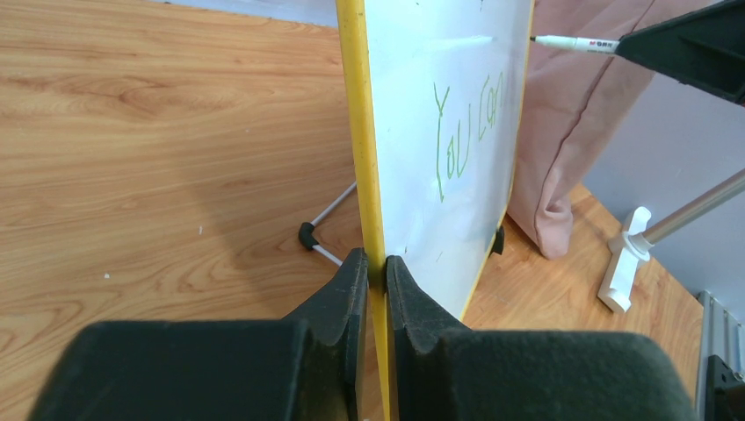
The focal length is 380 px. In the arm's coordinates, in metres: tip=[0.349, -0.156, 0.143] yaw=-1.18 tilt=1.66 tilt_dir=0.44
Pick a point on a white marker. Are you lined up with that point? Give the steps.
White marker: pixel (581, 44)
Going straight down, the gripper lands at: (377, 261)
Gap right in the image ≈ 0.128 m
Gap up in the image ≈ 0.201 m
Image right, in the arm's axes = (cos(yaw), sin(yaw)) = (cos(-1.18), sin(-1.18)) = (0.381, -0.925)
Image up, in the arm's axes = (-sin(yaw), cos(yaw)) = (0.925, 0.381)
Move = gap right × image right + gap up × image up = 0.128 × (0.381, -0.925) + 0.201 × (0.925, 0.381) = (0.235, -0.042) m
Target = tip + move = (0.349, -0.156) + (0.235, -0.042) = (0.584, -0.198) m
Distance to move = √(0.235² + (-0.042)²) = 0.239 m
Lined up (within 0.02 m)? 0.239 ≥ 0.02, so no
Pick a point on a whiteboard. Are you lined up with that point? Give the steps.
Whiteboard: pixel (445, 44)
Going straight down, the gripper lands at: (377, 261)
Gap right in the image ≈ 0.000 m
Gap up in the image ≈ 0.074 m
Image right, in the arm's axes = (cos(yaw), sin(yaw)) = (cos(-1.18), sin(-1.18)) = (0.381, -0.925)
Image up, in the arm's axes = (-sin(yaw), cos(yaw)) = (0.925, 0.381)
Move = gap right × image right + gap up × image up = 0.000 × (0.381, -0.925) + 0.074 × (0.925, 0.381) = (0.068, 0.028) m
Target = tip + move = (0.349, -0.156) + (0.068, 0.028) = (0.417, -0.128) m
Distance to move = √(0.068² + 0.028²) = 0.074 m
Lined up (within 0.02 m)? 0.074 ≥ 0.02, so no
